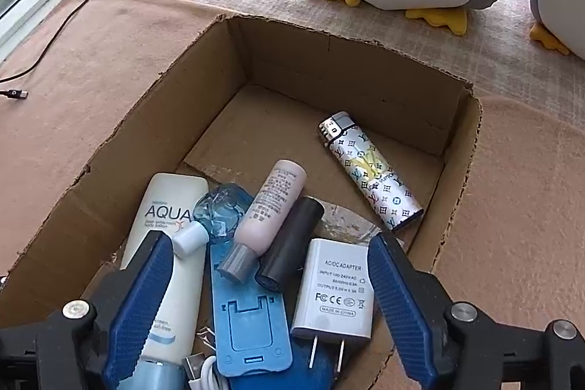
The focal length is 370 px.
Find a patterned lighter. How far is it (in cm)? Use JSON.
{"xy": [391, 200], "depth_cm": 18.8}
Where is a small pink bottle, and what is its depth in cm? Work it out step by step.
Pixel: (255, 232)
Endpoints: (246, 211), (277, 230)
Span in pixels = sqrt((277 - 246)^2 + (230 - 211)^2) = 36 px
Real span ≈ 1.9 cm
Depth = focal length * real span / span in pixels = 370 * 1.9 / 36 = 19.5 cm
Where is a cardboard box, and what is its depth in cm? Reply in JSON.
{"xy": [245, 97], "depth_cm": 26.1}
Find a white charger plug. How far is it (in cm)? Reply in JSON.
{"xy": [334, 299], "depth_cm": 15.2}
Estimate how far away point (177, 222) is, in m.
0.20
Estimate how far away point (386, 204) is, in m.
0.19
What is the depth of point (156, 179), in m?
0.22
